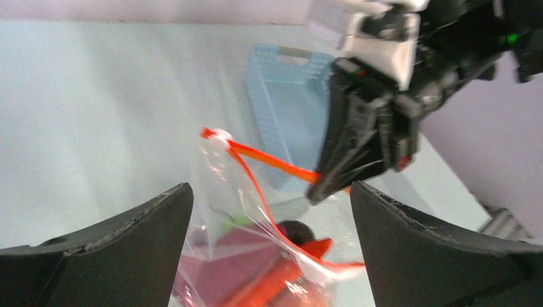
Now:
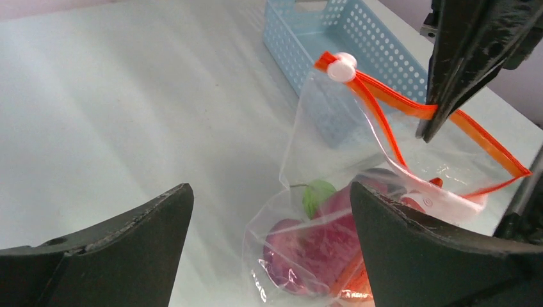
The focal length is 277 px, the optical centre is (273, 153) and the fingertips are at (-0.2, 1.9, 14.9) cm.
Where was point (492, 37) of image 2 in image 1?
[350, 134]
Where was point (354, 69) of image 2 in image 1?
[228, 142]
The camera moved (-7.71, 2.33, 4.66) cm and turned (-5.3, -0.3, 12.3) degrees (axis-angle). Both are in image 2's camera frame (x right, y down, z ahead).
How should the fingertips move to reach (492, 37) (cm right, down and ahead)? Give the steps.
In image 1: (350, 134)
Lens distortion: small
With the camera's turn undone = (350, 134) rotated by (5.3, 0.3, -12.3) degrees = (344, 92)
Shift in x = 344 - 492 = -148 px
Pixels from centre = 344 - 273 = 71 px
Depth = (focal length * move right - pixels from centre * move ahead) / shift = (277 * (-7.71) - 71 * 4.66) / (-148) = (-2135.67 - 330.86) / (-148) = -2466.53 / (-148) = 16.7 cm
Right of the camera ≈ 13.4 cm
Down from the camera ≈ -7.1 cm
From the fingertips = (right, down, depth) - fingertips = (13.4, -7.1, 16.7) - (-0.2, 1.9, 14.9) = (13.6, -9.0, 1.8) cm
Between the fingers? no
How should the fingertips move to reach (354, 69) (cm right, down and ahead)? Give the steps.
In image 1: (228, 142)
Lens distortion: small
With the camera's turn undone = (228, 142) rotated by (5.3, 0.3, -12.3) degrees = (225, 126)
Shift in x = 225 - 354 = -129 px
Pixels from centre = 225 - 273 = -48 px
Depth = (focal length * move right - pixels from centre * move ahead) / shift = (277 * (-7.71) - (-48) * 4.66) / (-129) = (-2135.67 - (-223.68)) / (-129) = -1911.99 / (-129) = 14.8 cm
Right of the camera = (x - centre x) * depth / focal length = (354 - 273) * 14.8 / 277 = 4.3 cm
Down from the camera = (y - centre y) * depth / focal length = (69 - 153) * 14.8 / 277 = -4.5 cm
From the fingertips = (right, down, depth) - fingertips = (4.3, -4.5, 14.8) - (-0.2, 1.9, 14.9) = (4.5, -6.4, -0.1) cm
Between the fingers? no
